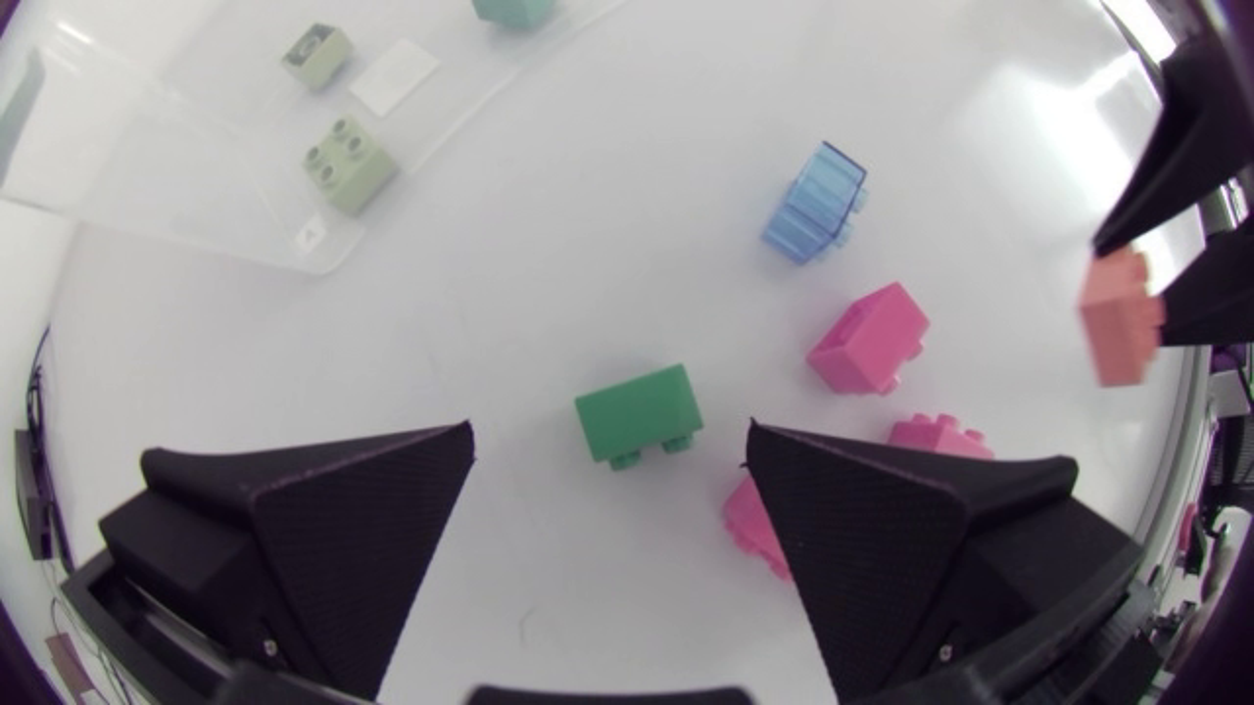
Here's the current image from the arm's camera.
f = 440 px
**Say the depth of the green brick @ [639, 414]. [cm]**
roughly 11.8 centimeters

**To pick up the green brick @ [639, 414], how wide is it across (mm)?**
roughly 19 millimeters

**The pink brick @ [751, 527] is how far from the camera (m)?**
roughly 0.111 meters

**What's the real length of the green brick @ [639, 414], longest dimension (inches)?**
roughly 1.3 inches

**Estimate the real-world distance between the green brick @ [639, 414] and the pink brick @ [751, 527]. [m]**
roughly 0.047 meters

